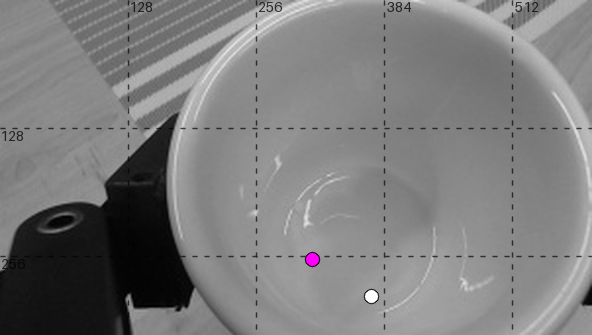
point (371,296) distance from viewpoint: 9.6 centimeters
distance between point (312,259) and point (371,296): 1.6 centimeters
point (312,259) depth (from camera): 10.1 centimeters
